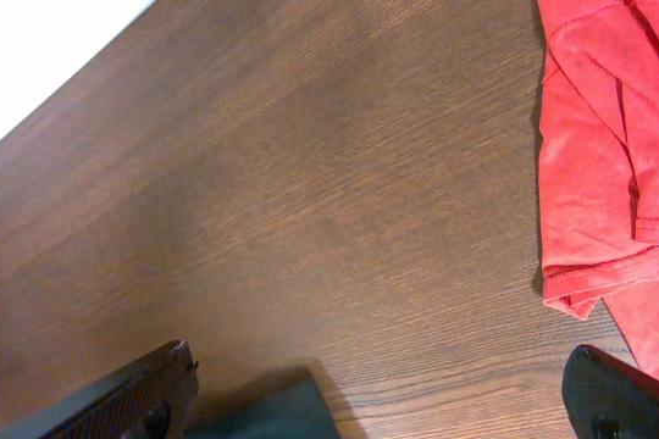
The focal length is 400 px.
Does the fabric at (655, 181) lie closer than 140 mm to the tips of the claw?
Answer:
No.
